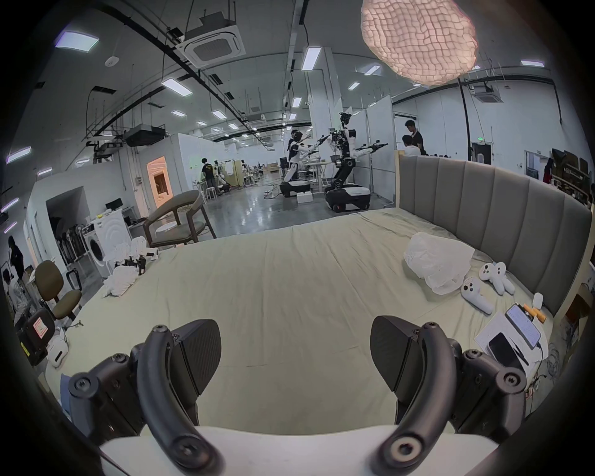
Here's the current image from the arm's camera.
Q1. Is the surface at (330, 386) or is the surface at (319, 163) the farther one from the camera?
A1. The surface at (319, 163).

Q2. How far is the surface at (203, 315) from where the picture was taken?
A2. About 1.5 feet.

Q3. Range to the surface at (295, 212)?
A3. About 9.9 feet.

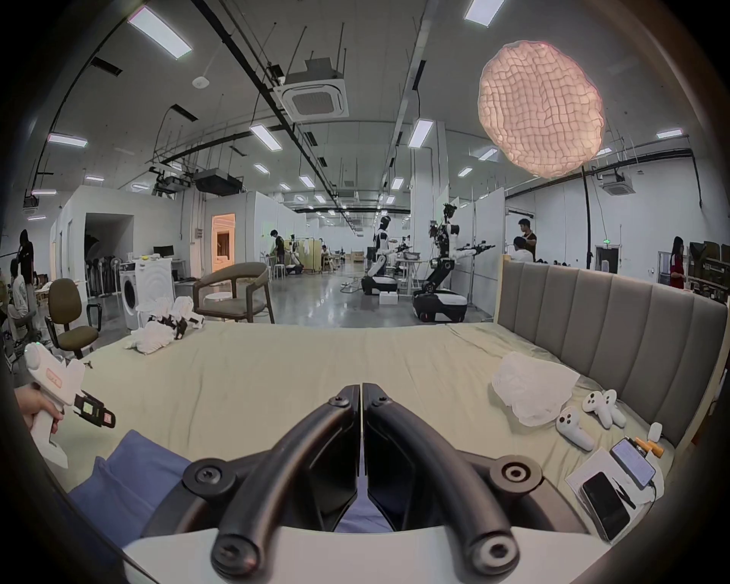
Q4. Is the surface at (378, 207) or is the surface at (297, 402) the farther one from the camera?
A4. The surface at (378, 207).

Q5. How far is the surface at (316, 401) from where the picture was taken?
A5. About 1.6 feet.

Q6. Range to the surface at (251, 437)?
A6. About 1.1 feet.

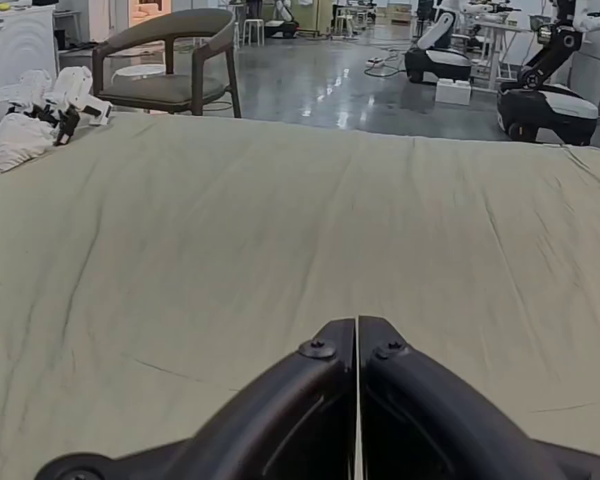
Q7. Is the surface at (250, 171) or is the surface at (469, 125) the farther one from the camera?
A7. The surface at (469, 125).

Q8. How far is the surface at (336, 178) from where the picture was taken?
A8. About 2.4 feet.

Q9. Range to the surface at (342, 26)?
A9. About 21.3 feet.

